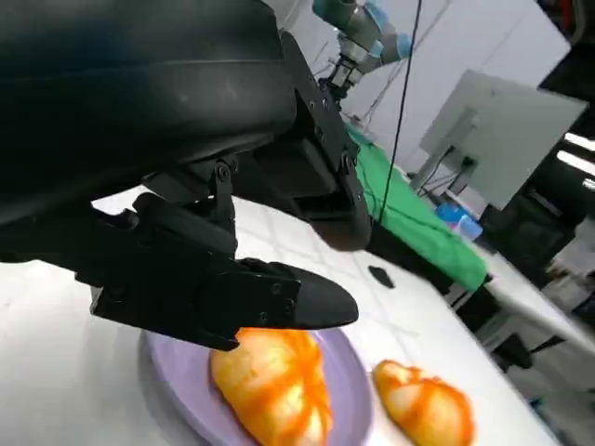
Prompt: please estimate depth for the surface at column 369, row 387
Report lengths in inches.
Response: 12.4 inches

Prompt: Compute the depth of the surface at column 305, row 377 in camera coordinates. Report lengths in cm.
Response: 26.6 centimeters

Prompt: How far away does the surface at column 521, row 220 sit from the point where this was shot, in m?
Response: 1.662 meters

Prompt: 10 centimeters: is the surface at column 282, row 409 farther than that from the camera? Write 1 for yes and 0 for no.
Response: 1

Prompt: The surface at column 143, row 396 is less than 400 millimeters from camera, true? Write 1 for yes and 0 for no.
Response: 1

